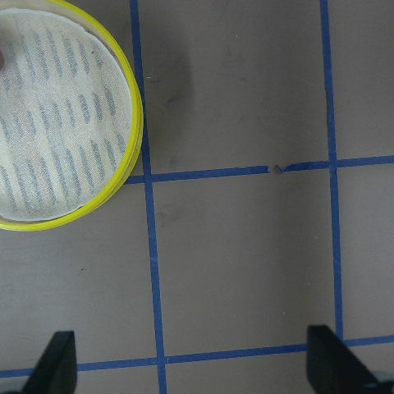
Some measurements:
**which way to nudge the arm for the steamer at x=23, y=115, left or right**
left

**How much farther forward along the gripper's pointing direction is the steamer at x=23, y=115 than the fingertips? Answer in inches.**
10.1

